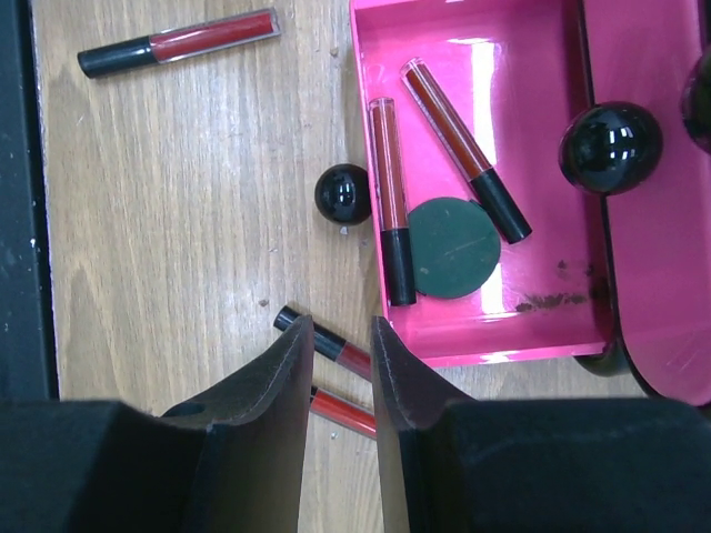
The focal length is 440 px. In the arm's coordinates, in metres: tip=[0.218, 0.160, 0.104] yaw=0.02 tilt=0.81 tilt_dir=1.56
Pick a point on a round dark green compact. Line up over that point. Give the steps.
Round dark green compact: at (456, 239)
Going straight down, the gripper lands at: (343, 295)
Gap right in the image ≈ 0.058 m
Gap up in the image ≈ 0.030 m
Image right, in the arm's axes = (cos(yaw), sin(yaw)) = (cos(0.02), sin(0.02)) = (1.000, 0.020)
Image up, in the arm's axes = (-sin(yaw), cos(yaw)) = (-0.020, 1.000)
Move = gap right * image right + gap up * image up = 0.058 * (1.000, 0.020) + 0.030 * (-0.020, 1.000) = (0.057, 0.031) m
Target = tip + move = (0.218, 0.160) + (0.057, 0.031) = (0.275, 0.191) m
Distance to move = sqrt(0.057^2 + 0.031^2) = 0.065 m
Lined up before moving (within 0.02 m)? 0.065 >= 0.02, so no
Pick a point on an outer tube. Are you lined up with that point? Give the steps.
Outer tube: at (396, 247)
Going straight down, the gripper lands at: (343, 295)
Gap right in the image ≈ 0.027 m
Gap up in the image ≈ 0.026 m
Image right, in the arm's axes = (cos(yaw), sin(yaw)) = (cos(0.02), sin(0.02)) = (1.000, 0.020)
Image up, in the arm's axes = (-sin(yaw), cos(yaw)) = (-0.020, 1.000)
Move = gap right * image right + gap up * image up = 0.027 * (1.000, 0.020) + 0.026 * (-0.020, 1.000) = (0.026, 0.027) m
Target = tip + move = (0.218, 0.160) + (0.026, 0.027) = (0.244, 0.187) m
Distance to move = sqrt(0.026^2 + 0.027^2) = 0.037 m
Lined up (within 0.02 m)? 0.037 >= 0.02, so no
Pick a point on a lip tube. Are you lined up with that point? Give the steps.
Lip tube: at (456, 136)
Going straight down, the gripper lands at: (343, 295)
Gap right in the image ≈ 0.058 m
Gap up in the image ≈ 0.081 m
Image right, in the arm's axes = (cos(yaw), sin(yaw)) = (cos(0.02), sin(0.02)) = (1.000, 0.020)
Image up, in the arm's axes = (-sin(yaw), cos(yaw)) = (-0.020, 1.000)
Move = gap right * image right + gap up * image up = 0.058 * (1.000, 0.020) + 0.081 * (-0.020, 1.000) = (0.056, 0.082) m
Target = tip + move = (0.218, 0.160) + (0.056, 0.082) = (0.274, 0.242) m
Distance to move = sqrt(0.056^2 + 0.082^2) = 0.099 m
Lined up (within 0.02 m)? 0.099 >= 0.02, so no
